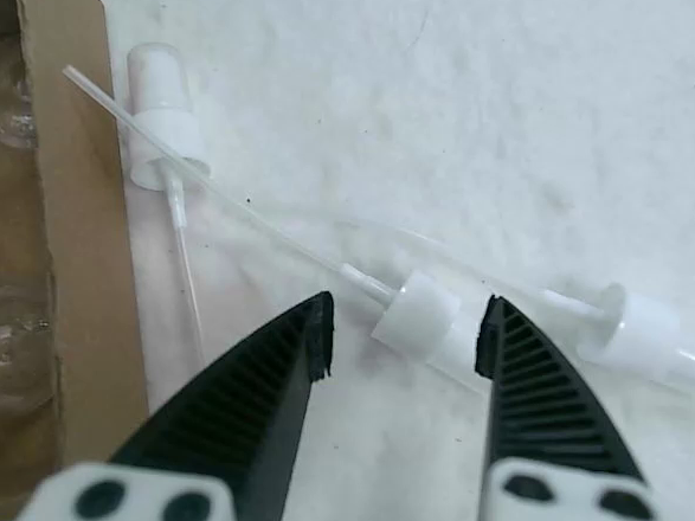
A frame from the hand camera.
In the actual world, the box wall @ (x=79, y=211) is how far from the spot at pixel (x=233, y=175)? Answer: 52 mm
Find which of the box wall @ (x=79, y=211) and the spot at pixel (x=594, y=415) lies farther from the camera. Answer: the box wall @ (x=79, y=211)
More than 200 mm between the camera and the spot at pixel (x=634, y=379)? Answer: nope
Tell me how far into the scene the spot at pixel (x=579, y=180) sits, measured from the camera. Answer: 173 mm
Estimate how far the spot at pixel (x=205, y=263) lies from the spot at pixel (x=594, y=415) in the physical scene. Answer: 127 mm
